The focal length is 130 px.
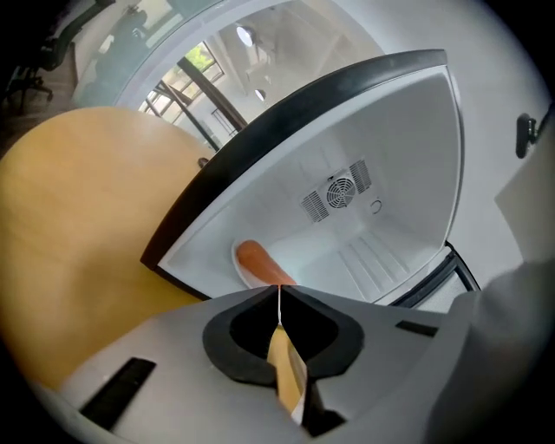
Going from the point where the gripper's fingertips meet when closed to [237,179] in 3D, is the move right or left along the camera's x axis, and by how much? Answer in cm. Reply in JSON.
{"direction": "left", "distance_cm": 3.5}

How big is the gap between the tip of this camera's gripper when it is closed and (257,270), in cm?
12.8

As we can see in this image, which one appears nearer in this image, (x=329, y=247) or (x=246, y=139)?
(x=246, y=139)

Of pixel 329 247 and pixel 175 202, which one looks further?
pixel 329 247

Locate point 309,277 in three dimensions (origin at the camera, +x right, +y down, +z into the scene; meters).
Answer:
(0.100, 0.185, 0.399)

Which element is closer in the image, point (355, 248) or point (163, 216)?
point (163, 216)

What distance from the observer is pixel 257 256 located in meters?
0.218

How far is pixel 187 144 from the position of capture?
0.402 m

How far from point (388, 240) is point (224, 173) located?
425 millimetres

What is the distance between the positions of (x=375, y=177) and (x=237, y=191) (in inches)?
14.95

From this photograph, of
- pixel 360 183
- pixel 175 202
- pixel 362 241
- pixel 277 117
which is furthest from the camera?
pixel 362 241

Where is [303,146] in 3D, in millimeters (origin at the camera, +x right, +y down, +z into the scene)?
(54, -160, 253)

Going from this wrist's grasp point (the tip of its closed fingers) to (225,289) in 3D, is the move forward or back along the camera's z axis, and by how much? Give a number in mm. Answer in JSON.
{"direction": "forward", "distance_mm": 62}

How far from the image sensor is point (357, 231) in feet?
1.264

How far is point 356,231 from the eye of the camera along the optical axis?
0.385 m

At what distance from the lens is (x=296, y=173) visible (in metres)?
0.283

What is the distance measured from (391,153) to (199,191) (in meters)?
0.351

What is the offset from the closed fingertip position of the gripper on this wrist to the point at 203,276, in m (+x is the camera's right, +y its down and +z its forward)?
(-0.108, 0.020, 0.043)

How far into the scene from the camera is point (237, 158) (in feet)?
0.247

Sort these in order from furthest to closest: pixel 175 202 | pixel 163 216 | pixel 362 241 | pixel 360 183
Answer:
pixel 362 241, pixel 360 183, pixel 163 216, pixel 175 202

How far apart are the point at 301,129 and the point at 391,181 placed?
1.137 ft

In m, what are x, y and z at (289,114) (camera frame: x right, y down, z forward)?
(0.006, -0.063, 0.065)

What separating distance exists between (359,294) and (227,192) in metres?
0.363

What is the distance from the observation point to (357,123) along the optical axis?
0.230 meters

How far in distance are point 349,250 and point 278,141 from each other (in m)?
0.399

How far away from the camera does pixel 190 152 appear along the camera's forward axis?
0.391m

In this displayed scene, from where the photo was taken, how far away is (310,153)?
0.864 ft
